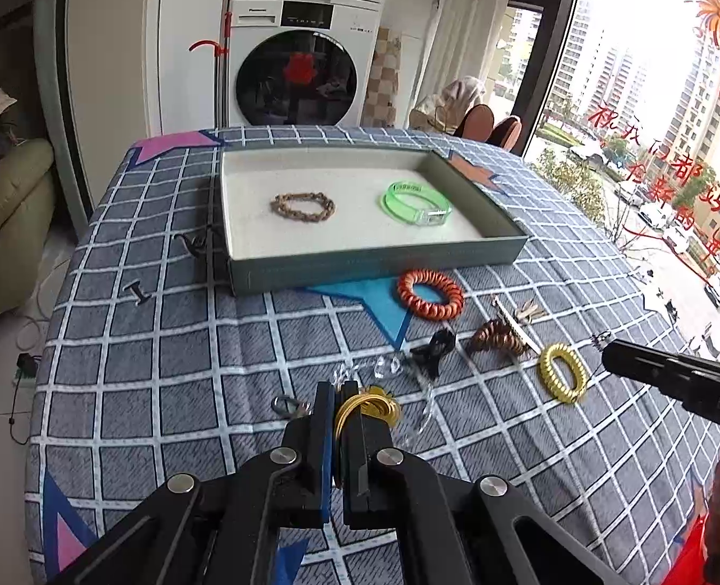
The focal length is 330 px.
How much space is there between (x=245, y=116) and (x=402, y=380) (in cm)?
129.3

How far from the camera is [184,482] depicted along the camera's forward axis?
56 mm

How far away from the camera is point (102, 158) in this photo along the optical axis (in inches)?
29.82

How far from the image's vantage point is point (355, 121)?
52.91 inches

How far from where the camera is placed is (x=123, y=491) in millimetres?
121

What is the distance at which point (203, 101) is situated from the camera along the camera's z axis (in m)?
1.031

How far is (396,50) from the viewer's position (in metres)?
1.191

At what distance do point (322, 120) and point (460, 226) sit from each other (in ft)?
3.771

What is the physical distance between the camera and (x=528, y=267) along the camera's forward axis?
33.4cm

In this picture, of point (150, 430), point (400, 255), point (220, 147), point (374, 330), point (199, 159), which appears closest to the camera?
point (150, 430)

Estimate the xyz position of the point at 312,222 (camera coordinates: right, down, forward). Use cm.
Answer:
(-4.4, -6.6, 30.4)

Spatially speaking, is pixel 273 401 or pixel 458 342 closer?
pixel 273 401

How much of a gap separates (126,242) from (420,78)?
5.333 ft

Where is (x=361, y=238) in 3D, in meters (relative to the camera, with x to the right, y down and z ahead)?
(0.002, -0.050, 0.302)

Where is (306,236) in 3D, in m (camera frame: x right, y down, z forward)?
(-0.048, -0.050, 0.288)

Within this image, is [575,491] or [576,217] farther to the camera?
[576,217]

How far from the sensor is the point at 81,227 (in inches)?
34.65

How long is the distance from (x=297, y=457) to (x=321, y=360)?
0.137 m

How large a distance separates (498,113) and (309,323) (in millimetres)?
1618

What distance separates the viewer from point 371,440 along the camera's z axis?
3.31 inches

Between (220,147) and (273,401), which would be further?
(220,147)

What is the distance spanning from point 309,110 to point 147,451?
4.473 ft

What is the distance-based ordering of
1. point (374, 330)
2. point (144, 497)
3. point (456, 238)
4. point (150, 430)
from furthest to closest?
point (456, 238), point (374, 330), point (150, 430), point (144, 497)
